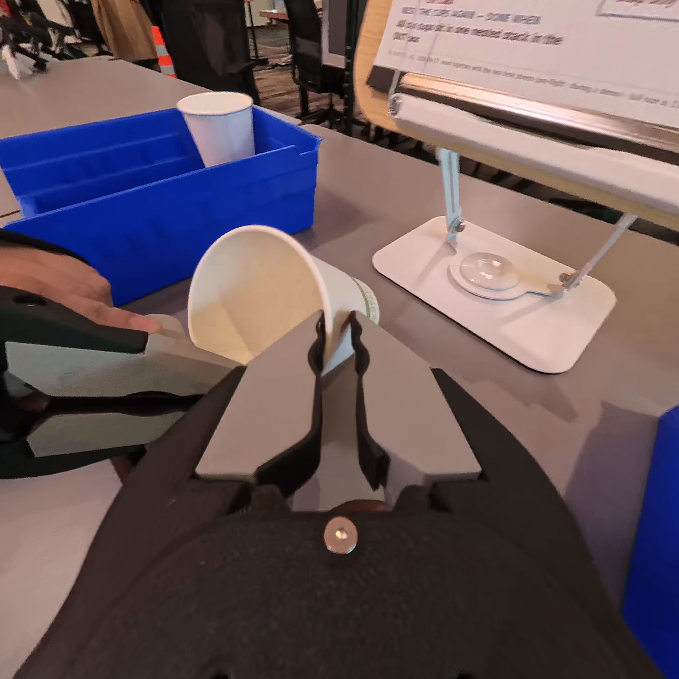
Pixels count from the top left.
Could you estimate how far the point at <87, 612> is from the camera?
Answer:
The point at <87, 612> sits about 4.4 centimeters away.
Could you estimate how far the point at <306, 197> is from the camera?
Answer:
The point at <306, 197> sits about 34.6 centimeters away.
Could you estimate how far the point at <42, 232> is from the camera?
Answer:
The point at <42, 232> sits about 21.3 centimeters away.
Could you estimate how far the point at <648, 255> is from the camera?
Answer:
The point at <648, 255> sits about 34.9 centimeters away.
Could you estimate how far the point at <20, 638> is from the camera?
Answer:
The point at <20, 638> sits about 14.6 centimeters away.
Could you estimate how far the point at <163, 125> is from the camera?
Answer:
The point at <163, 125> sits about 37.2 centimeters away.
